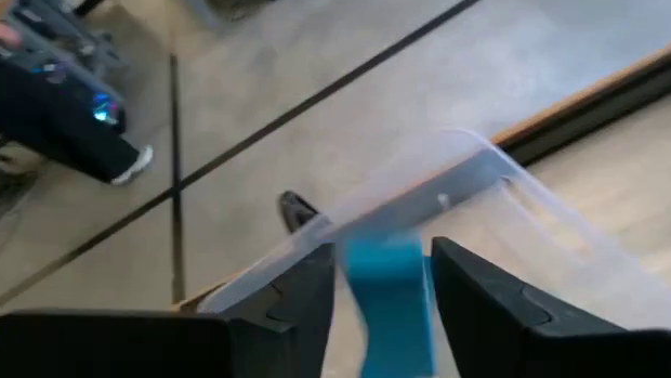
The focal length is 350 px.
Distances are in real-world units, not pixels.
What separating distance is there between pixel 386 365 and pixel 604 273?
157 mm

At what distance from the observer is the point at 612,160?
0.215 metres

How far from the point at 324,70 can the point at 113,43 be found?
2.750 metres

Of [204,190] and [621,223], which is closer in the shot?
[621,223]

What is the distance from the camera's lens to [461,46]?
1450mm

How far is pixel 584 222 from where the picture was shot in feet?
0.667

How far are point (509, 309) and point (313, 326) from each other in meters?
0.037

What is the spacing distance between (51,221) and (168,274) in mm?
1362

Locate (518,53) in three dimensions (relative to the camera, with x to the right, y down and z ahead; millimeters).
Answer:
(687, -507, 1307)

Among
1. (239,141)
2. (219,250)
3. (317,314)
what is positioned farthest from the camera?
(239,141)

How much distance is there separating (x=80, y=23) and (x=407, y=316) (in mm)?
3820

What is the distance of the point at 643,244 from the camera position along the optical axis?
0.618ft

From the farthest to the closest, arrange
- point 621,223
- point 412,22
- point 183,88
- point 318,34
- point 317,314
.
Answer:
point 183,88 → point 318,34 → point 412,22 → point 621,223 → point 317,314

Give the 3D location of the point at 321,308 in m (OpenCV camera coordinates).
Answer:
(-0.003, 0.026, 0.077)

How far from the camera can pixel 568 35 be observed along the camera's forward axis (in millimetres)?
1249

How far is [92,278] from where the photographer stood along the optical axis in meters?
1.804

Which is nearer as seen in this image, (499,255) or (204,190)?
(499,255)

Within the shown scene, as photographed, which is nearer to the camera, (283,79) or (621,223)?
(621,223)

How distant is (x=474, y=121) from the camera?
125.1 cm

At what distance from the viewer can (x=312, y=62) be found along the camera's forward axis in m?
1.851

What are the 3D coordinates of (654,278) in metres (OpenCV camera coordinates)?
(0.166, 0.047, 0.179)

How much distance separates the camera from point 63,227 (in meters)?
2.199

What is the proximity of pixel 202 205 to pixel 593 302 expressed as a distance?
168.9cm
